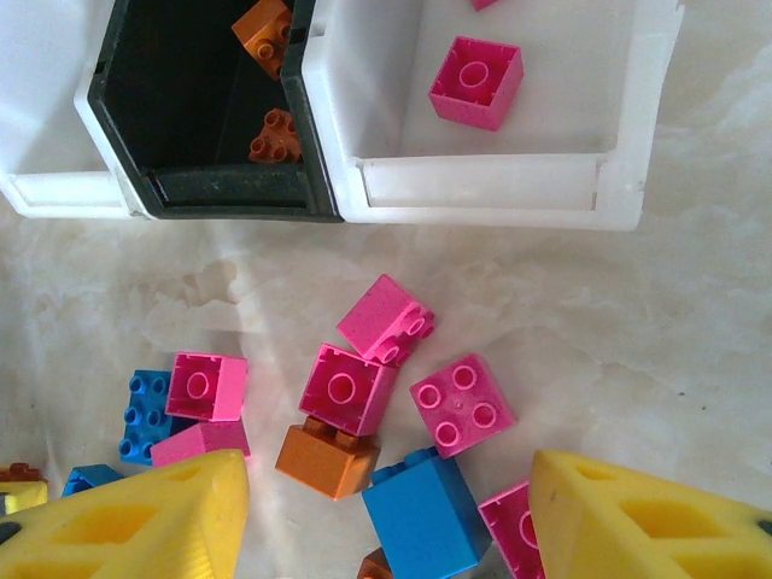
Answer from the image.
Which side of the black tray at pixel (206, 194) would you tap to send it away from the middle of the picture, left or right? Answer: Right.
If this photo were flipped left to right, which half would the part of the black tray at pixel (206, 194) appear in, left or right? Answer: Right.
